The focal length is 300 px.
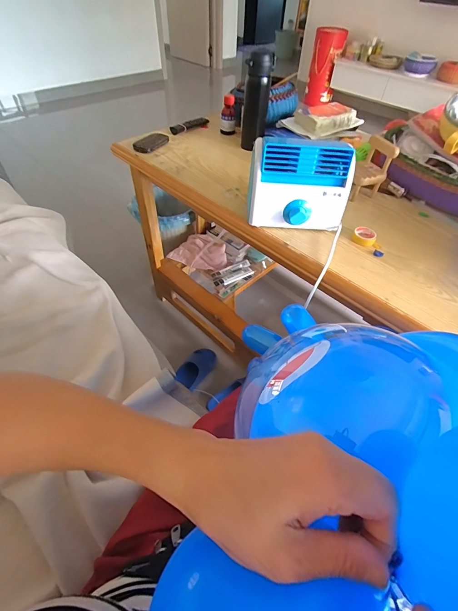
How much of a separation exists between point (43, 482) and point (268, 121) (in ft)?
3.45

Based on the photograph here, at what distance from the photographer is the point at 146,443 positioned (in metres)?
0.18

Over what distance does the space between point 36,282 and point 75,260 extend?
0.593ft

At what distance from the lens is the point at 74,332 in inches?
25.09

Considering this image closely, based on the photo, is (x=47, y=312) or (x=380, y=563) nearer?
(x=380, y=563)

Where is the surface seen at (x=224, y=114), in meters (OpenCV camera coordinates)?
(-0.013, -0.583, 0.914)

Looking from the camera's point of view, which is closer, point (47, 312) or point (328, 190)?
point (328, 190)

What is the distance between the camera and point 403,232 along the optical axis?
0.65 metres

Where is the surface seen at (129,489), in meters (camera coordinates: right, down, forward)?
(-0.151, 0.279, 0.454)

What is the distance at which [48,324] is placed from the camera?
0.64m

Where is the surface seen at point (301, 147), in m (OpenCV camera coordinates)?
(0.129, -0.279, 0.531)

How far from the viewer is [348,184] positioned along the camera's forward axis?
56.1cm

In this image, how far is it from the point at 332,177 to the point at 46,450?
1.919 feet

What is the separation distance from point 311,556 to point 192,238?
3.832 ft

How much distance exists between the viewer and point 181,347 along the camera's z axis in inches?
57.39

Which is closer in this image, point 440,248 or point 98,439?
point 98,439

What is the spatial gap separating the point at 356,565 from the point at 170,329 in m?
1.37

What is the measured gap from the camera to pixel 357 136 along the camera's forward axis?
87.7 cm

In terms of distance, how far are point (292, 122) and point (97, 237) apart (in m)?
1.06

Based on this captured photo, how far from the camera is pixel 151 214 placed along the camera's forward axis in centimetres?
102.6

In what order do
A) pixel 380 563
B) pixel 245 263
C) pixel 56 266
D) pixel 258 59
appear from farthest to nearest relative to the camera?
pixel 245 263, pixel 56 266, pixel 258 59, pixel 380 563

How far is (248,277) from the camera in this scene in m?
1.12

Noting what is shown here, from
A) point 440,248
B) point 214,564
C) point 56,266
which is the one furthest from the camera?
point 56,266
